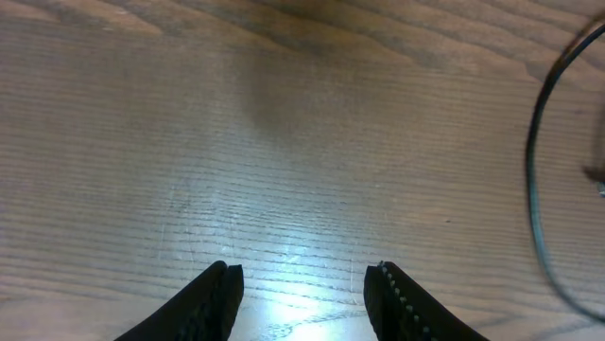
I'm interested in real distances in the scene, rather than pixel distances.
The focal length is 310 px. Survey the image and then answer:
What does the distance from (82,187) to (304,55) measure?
16.7 centimetres

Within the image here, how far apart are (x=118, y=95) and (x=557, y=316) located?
14.56 inches

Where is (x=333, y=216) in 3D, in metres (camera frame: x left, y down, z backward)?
(-0.020, 0.032, -0.217)

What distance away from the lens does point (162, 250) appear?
0.21 meters

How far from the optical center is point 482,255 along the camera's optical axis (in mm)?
234

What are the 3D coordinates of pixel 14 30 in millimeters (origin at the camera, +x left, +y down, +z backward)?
(169, -82, -178)

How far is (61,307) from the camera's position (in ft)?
0.69

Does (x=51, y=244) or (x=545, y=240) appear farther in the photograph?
(x=545, y=240)

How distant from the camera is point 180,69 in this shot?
190 mm

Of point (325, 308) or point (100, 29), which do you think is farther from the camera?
point (325, 308)

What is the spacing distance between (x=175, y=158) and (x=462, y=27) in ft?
0.68

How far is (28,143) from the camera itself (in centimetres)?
19.0

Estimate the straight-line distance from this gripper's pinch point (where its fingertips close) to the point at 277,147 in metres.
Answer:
0.12

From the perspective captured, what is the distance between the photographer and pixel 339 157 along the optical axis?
0.687 ft

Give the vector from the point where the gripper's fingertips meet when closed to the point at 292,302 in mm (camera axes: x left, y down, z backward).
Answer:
(8, 64, -132)

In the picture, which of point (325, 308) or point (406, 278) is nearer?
point (406, 278)

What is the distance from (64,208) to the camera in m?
0.20

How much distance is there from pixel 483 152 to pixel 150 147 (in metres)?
0.23

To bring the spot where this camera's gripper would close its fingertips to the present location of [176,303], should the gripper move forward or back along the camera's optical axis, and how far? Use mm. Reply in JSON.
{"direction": "back", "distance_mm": 28}

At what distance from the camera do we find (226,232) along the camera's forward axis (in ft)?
0.70

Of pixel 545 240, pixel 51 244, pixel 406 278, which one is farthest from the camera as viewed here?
pixel 545 240

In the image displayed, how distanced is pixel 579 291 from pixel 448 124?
0.18 metres

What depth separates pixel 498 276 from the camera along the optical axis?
239 millimetres

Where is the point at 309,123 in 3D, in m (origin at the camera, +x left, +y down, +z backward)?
(-0.003, -0.031, -0.203)

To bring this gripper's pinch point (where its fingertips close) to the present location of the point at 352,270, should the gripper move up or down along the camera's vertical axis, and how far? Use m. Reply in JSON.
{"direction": "down", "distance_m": 0.039}

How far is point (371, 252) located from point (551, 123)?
0.523 ft

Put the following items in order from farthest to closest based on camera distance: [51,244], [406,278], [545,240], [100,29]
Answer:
[545,240], [51,244], [100,29], [406,278]
